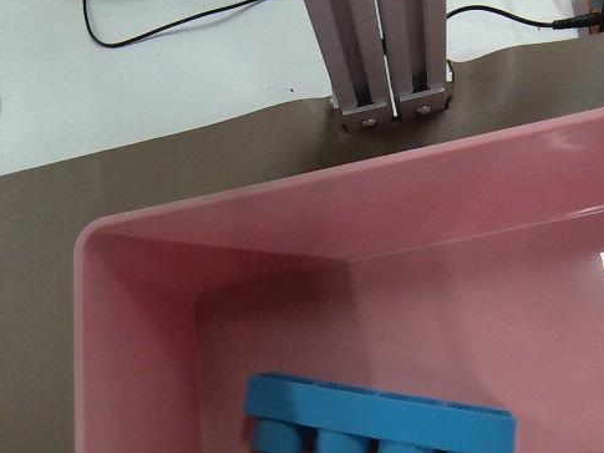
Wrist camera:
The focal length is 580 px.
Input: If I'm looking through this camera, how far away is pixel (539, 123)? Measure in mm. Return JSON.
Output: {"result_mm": 224}
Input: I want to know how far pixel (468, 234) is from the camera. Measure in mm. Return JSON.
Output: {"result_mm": 315}
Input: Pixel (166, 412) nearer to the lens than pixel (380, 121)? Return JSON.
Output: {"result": true}
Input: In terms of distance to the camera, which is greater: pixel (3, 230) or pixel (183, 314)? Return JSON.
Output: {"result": "pixel (3, 230)"}
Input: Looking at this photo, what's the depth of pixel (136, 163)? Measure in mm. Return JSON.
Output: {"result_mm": 390}
